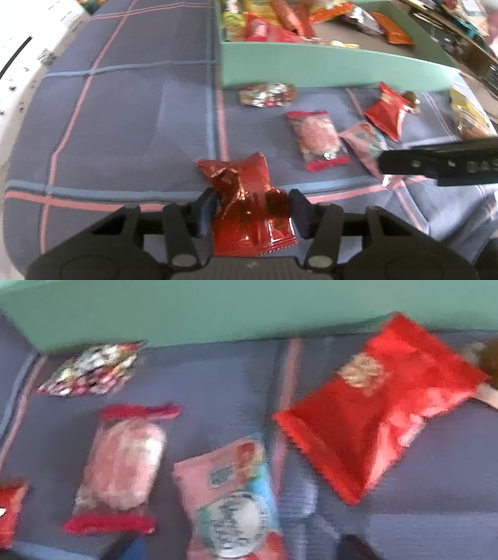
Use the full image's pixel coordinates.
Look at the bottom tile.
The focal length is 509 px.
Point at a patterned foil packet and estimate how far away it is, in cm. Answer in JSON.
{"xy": [90, 370], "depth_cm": 24.7}
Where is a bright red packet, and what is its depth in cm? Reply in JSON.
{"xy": [377, 410], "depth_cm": 18.6}
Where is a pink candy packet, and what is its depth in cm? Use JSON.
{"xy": [122, 468], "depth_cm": 21.3}
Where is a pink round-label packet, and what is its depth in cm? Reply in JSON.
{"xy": [234, 523], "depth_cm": 18.4}
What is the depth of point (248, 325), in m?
0.23
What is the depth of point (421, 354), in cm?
19.4
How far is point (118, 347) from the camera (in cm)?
25.5
